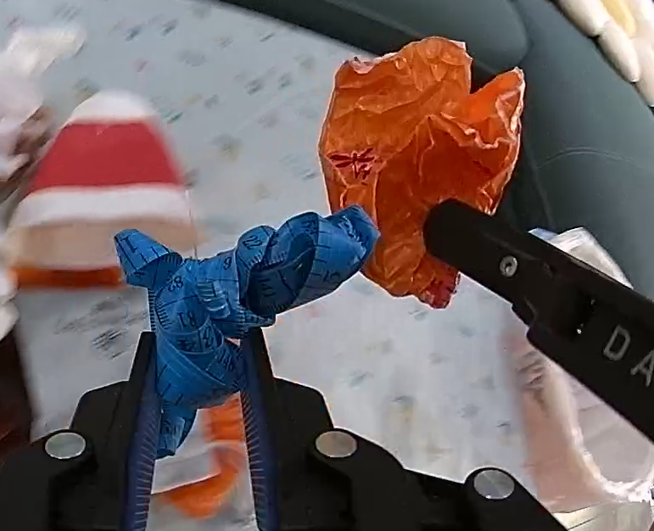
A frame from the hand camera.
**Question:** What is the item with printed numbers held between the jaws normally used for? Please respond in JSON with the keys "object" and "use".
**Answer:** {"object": "tape measure", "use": "measuring lengths, such as those of fabric or the body"}

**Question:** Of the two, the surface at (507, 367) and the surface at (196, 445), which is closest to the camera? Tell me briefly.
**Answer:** That's the surface at (196, 445).

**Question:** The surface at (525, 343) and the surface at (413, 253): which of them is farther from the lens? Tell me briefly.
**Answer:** The farther one is the surface at (525, 343).

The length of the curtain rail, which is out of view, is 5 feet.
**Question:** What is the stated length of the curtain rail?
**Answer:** The stated length of the curtain rail is 5 feet.

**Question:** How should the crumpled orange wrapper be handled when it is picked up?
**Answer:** It should be grasped gently by a raised fold, as the thin material may tear or slip.

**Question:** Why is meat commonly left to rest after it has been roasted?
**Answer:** Resting allows the juices to redistribute, so that the meat stays moist when it is carved.

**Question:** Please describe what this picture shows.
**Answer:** The picture shows a black gripper holding a bunched-up blue tape measure above a pale patterned surface, with a crumpled orange wrapper, a red and white striped item and part of a dark sofa or chair nearby.

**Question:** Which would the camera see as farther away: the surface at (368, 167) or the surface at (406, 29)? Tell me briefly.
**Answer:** The surface at (406, 29) lies farther out.

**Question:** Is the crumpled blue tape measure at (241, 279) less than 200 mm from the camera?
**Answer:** Yes.

